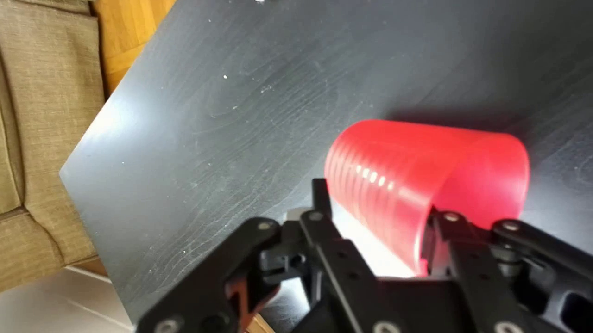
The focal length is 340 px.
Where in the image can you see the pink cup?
(394, 167)

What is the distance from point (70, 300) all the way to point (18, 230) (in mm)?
673

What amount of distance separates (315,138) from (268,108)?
49 millimetres

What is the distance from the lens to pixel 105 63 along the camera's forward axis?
123.9cm

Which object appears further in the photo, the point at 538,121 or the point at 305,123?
the point at 305,123

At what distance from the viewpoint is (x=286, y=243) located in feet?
0.392

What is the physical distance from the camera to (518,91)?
0.185 meters

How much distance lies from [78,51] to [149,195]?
38.94 inches

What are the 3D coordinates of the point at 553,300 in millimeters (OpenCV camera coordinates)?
(77, 40, 103)

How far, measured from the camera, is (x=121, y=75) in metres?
1.208

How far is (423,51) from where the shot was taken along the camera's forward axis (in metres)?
0.207

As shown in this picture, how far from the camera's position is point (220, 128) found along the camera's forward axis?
316 millimetres

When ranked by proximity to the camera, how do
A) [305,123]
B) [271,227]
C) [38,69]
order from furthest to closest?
[38,69]
[305,123]
[271,227]

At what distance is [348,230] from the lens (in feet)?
0.873

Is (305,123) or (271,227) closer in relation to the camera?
(271,227)

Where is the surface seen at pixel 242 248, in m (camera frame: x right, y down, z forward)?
(-0.018, 0.025, 0.107)

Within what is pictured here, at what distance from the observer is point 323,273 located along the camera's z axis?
3.66 inches

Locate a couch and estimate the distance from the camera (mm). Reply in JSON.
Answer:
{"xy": [50, 92], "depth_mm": 1026}

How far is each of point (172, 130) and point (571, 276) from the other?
340 mm
